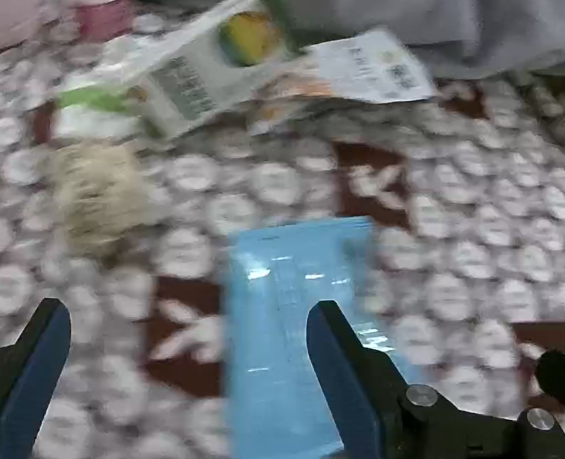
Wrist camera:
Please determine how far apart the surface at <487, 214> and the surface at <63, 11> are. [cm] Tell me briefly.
About 38.5 cm apart.
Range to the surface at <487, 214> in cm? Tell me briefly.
The camera is 26.7 cm from the surface at <487, 214>.
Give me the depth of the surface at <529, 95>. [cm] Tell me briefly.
I'd estimate 33.0 cm.
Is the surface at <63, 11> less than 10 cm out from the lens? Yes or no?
No.
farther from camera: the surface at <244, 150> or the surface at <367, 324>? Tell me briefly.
The surface at <244, 150> is farther.
